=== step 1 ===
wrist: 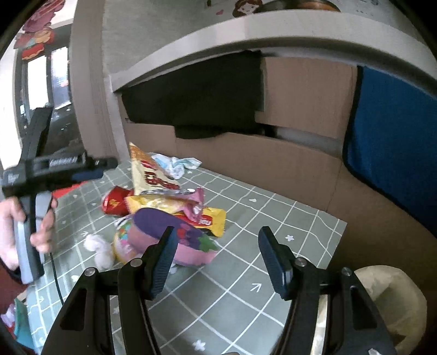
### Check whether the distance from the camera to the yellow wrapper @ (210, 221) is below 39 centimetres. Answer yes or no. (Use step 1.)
Yes

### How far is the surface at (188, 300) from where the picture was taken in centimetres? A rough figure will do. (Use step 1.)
Approx. 16 centimetres

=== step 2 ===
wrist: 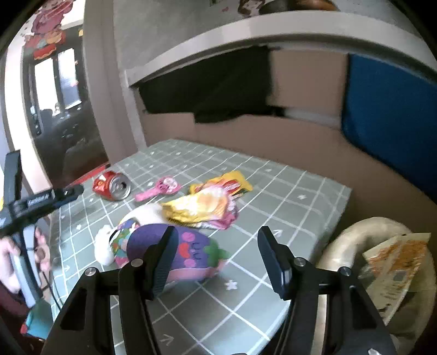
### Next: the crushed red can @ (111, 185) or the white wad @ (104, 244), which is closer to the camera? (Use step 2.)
The white wad

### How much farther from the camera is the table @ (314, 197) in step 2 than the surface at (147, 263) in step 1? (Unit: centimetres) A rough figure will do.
19 centimetres

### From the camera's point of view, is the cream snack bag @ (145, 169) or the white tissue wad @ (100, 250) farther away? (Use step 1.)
The cream snack bag

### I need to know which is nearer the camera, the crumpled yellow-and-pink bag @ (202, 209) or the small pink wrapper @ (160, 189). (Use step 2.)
The crumpled yellow-and-pink bag

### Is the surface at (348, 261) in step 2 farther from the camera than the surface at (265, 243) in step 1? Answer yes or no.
Yes

